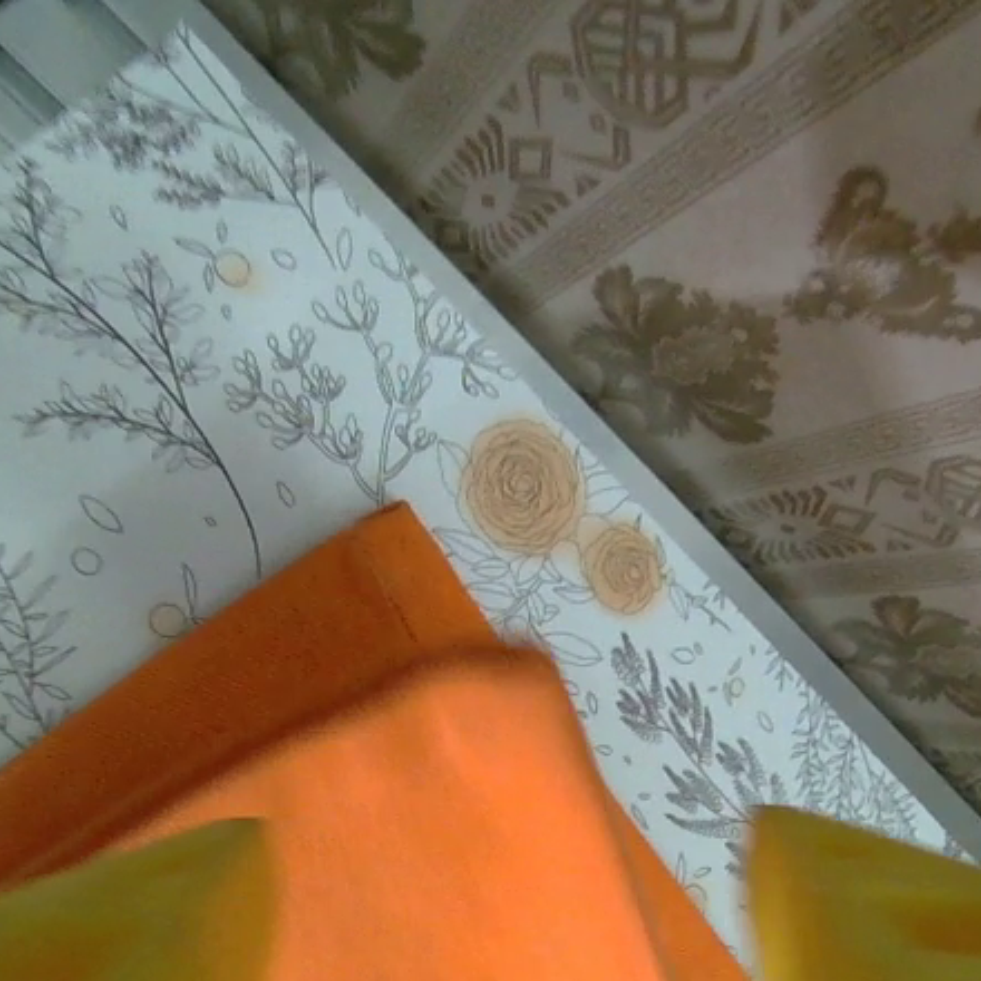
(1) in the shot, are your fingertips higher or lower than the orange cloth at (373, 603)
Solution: Lower.
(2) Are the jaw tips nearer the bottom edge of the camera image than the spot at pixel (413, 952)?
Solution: No.
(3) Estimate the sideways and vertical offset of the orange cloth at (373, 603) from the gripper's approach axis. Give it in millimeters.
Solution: Left: 31 millimeters, down: 41 millimeters.
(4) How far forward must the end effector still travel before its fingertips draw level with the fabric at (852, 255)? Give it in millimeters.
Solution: About 130 millimeters.
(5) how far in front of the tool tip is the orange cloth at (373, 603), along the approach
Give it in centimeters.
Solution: About 12.4 centimeters.
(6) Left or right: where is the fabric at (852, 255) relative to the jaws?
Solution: Right.
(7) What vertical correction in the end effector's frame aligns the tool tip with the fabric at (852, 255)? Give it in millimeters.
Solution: Up: 44 millimeters.
